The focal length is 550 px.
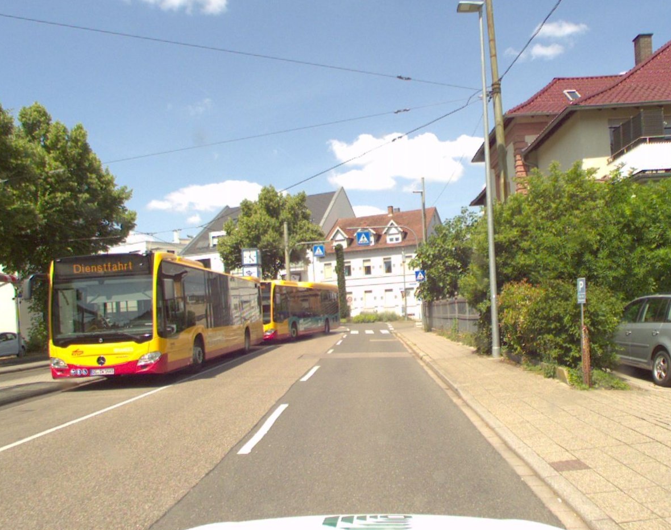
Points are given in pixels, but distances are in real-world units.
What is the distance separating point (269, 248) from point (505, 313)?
105 feet

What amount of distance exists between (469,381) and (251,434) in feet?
16.1

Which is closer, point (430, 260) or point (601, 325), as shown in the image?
point (601, 325)

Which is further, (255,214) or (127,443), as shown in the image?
(255,214)

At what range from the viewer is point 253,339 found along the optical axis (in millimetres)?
21292

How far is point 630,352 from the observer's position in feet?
34.2

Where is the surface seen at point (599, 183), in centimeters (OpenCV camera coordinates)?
(683, -205, 1413)

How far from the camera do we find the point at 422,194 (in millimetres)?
35863

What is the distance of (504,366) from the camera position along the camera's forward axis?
11.6 m

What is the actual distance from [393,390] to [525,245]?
18.2 feet

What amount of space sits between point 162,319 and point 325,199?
63079 mm

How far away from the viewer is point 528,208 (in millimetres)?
13488

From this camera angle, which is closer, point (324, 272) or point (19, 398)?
point (19, 398)

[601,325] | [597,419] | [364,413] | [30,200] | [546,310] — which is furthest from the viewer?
[30,200]

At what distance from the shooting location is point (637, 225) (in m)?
12.9

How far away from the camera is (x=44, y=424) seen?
8.25m

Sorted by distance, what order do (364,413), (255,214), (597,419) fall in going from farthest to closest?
(255,214) > (364,413) > (597,419)

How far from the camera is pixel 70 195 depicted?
31.2 meters

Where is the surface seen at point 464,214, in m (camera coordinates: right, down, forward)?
(6.78, -2.53, 28.63)

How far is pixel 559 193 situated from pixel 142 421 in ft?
35.6

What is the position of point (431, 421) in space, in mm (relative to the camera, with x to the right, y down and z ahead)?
(1292, 2073, 7211)

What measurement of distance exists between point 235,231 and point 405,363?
34381mm

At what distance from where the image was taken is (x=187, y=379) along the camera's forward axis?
1315cm
